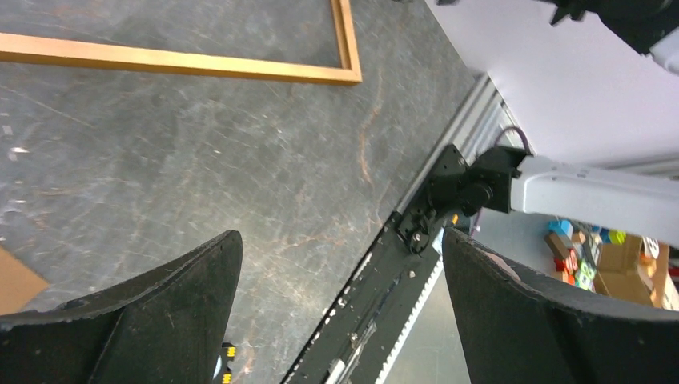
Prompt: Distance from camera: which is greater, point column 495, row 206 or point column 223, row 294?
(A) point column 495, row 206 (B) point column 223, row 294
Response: A

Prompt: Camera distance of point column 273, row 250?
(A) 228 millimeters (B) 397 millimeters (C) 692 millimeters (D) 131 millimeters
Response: B

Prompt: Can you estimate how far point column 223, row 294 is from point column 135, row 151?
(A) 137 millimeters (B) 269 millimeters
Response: B

